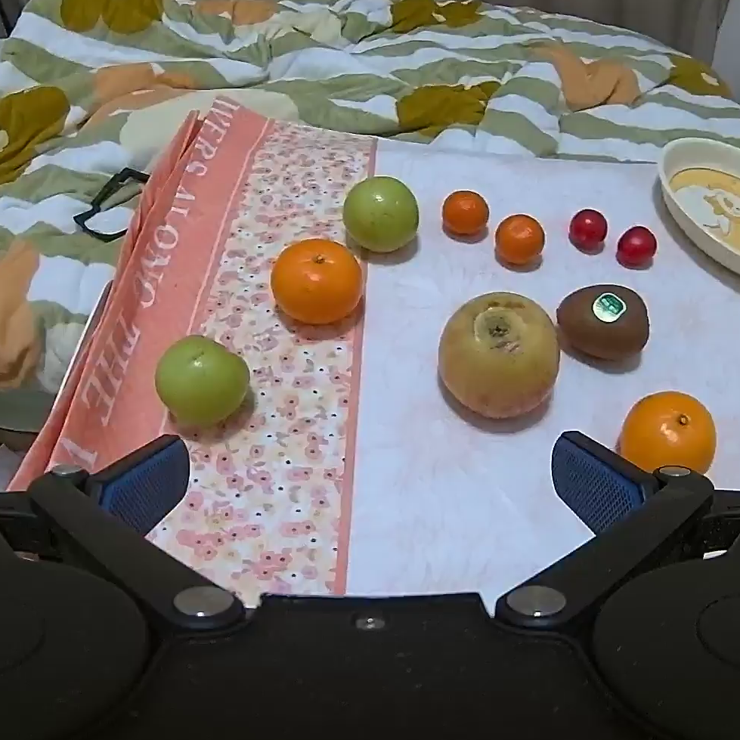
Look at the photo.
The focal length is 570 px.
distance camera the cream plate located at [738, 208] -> 467 millimetres
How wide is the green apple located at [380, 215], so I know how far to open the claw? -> 53 millimetres
